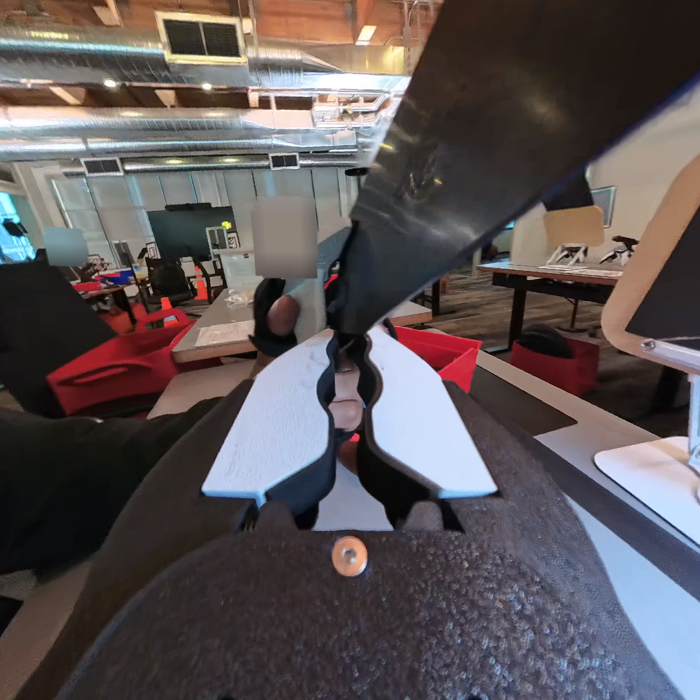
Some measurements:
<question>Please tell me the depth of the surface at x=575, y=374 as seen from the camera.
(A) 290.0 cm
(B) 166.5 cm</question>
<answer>B</answer>
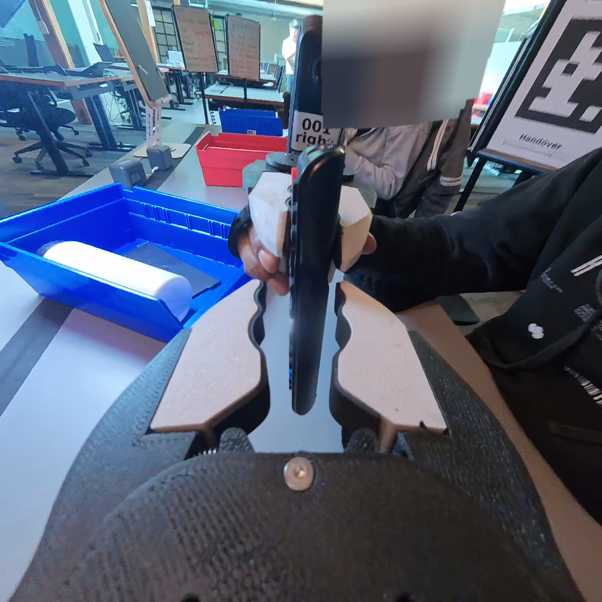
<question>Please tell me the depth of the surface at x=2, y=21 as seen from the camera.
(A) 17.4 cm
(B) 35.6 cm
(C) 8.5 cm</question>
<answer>B</answer>
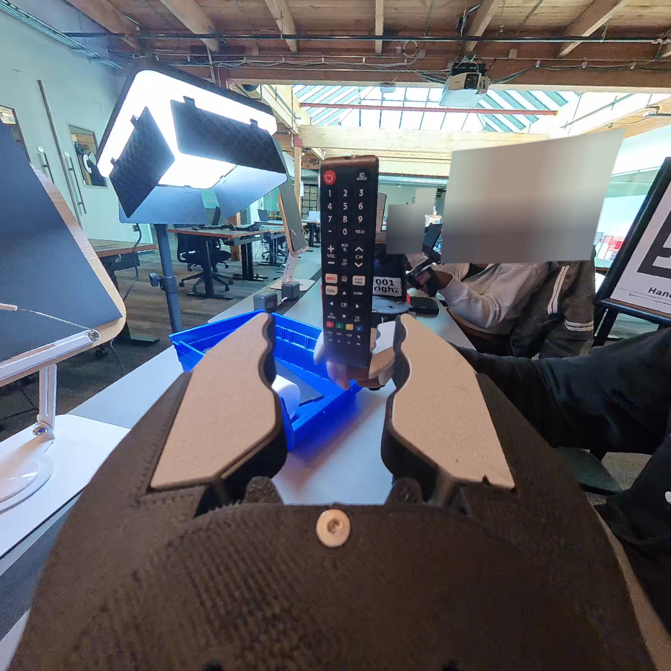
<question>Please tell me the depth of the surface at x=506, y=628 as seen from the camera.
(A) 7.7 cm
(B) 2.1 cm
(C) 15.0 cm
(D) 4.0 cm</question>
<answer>D</answer>
